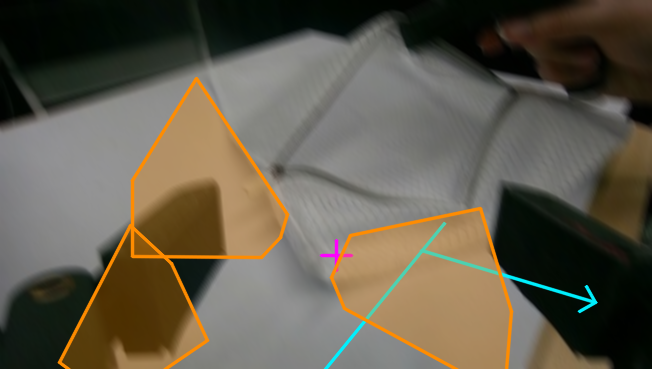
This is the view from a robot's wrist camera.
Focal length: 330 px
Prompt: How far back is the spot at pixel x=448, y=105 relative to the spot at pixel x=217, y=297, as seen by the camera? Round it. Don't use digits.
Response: Seven inches.

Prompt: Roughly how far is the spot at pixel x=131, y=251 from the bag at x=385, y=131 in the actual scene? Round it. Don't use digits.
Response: Twelve inches.

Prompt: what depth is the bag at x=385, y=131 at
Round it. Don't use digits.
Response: Thirteen inches.

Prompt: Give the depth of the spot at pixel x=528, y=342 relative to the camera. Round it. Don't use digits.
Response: Seven inches.

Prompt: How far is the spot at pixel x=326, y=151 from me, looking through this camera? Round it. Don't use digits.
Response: Twelve inches.

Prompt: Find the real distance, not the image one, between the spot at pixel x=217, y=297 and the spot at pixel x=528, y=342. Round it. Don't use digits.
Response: Seven inches.

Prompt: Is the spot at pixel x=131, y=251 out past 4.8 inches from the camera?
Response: No.

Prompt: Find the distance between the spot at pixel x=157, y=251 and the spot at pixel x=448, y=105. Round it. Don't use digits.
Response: Fifteen inches.

